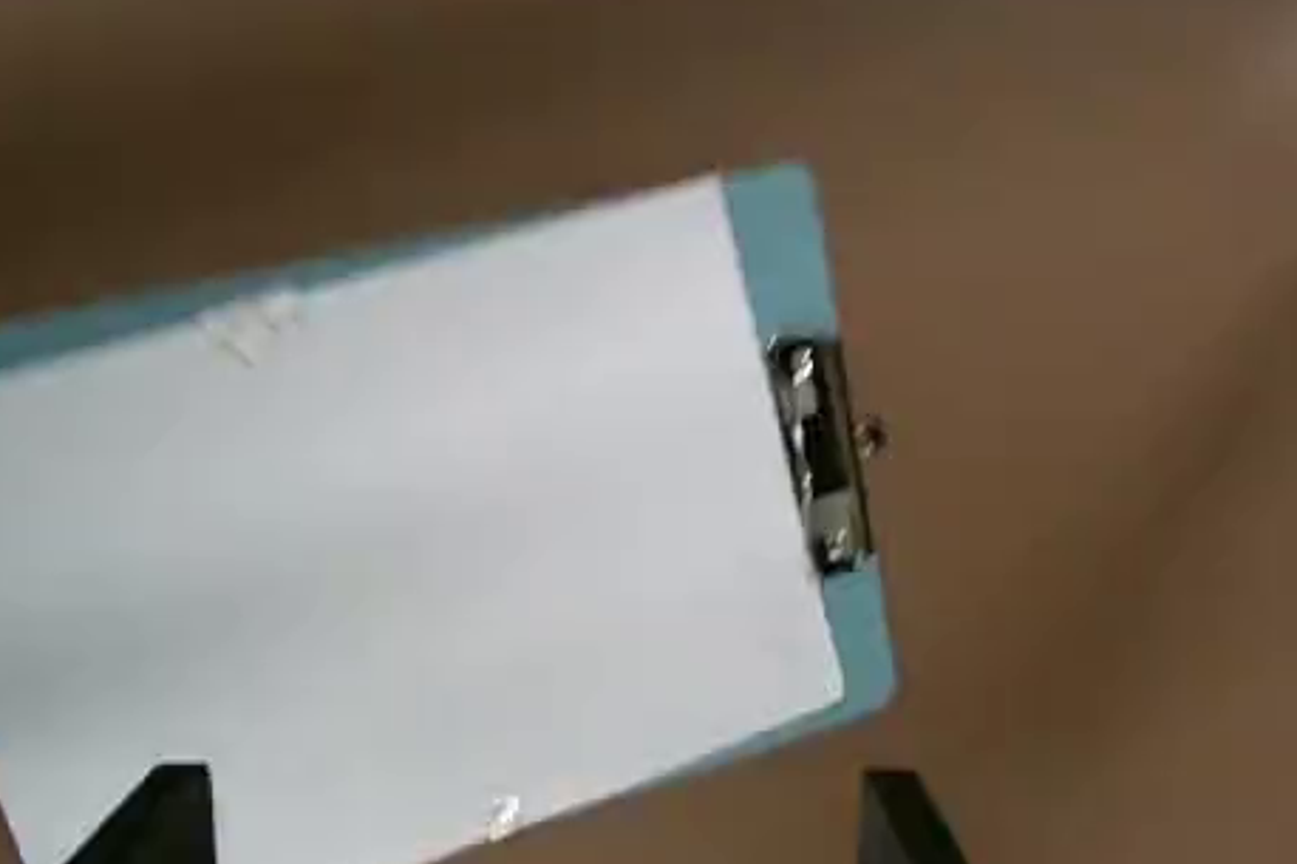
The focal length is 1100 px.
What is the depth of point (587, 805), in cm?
42.4
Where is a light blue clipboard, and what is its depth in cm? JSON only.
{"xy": [777, 216], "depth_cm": 41.5}
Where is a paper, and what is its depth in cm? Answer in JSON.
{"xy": [448, 567], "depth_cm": 39.9}
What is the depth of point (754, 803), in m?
0.442
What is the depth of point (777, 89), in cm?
41.1
